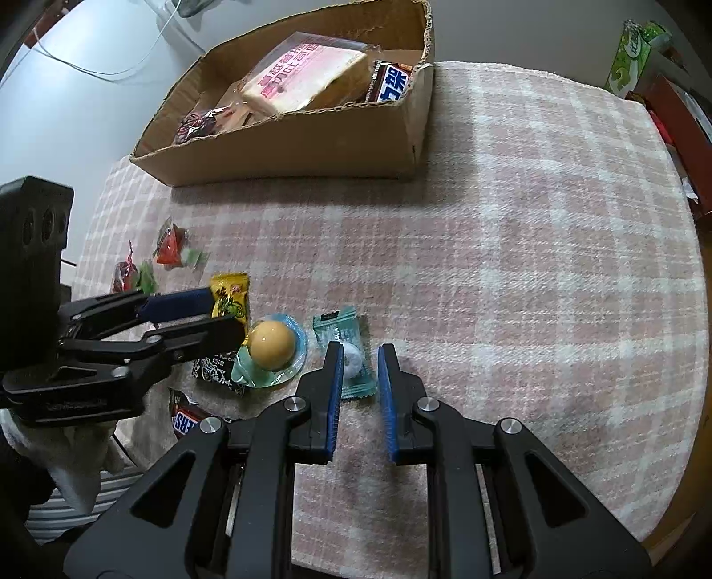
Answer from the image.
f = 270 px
### Camera distance of the spot at (520, 326)?
0.122m

### Which is nearest the camera out of the spot at (412, 220) and the spot at (460, 501)?
the spot at (460, 501)

### Guess how far the spot at (558, 362) is from the lens.
0.110m

